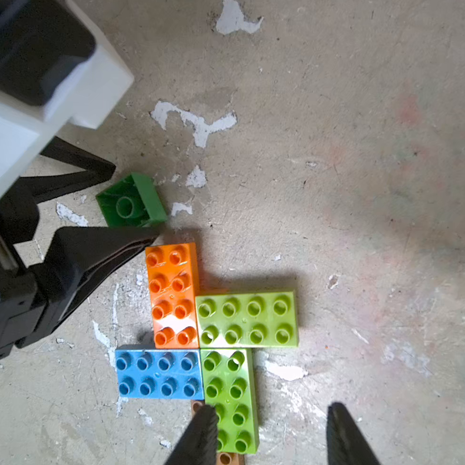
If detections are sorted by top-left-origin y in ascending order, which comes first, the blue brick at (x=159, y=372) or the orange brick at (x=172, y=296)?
The orange brick.
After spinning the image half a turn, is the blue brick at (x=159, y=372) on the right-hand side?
Yes.
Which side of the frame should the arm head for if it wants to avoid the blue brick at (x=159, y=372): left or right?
Right.
